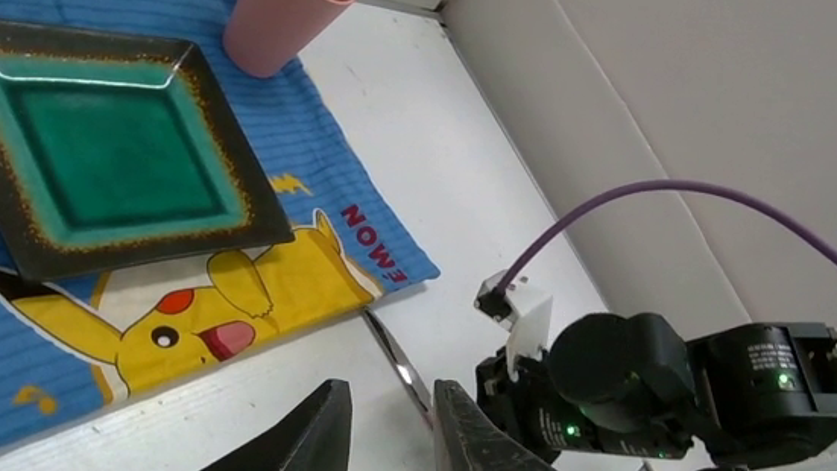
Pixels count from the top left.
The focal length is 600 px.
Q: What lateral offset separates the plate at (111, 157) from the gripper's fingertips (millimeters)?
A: left: 214
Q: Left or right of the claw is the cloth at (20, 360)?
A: left
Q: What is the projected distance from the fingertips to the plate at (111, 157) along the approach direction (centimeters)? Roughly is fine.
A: 29
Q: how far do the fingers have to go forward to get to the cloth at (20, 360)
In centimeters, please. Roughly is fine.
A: 12
